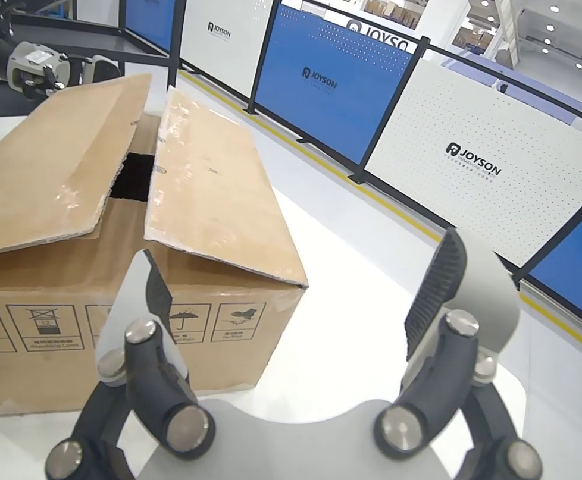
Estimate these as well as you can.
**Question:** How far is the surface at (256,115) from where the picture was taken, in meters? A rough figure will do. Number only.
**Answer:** 2.9

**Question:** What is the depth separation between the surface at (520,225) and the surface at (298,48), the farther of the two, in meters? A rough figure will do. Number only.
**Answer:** 0.7

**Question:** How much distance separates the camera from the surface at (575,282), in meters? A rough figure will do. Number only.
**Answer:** 1.8

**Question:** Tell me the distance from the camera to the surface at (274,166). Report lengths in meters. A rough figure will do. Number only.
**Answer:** 2.1

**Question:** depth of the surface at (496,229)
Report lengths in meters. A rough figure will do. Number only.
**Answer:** 2.0

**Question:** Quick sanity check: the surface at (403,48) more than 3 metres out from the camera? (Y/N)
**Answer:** N.

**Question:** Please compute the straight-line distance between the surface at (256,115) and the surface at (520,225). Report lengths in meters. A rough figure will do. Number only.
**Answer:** 2.5

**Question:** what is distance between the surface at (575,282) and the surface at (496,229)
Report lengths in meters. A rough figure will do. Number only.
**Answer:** 0.6

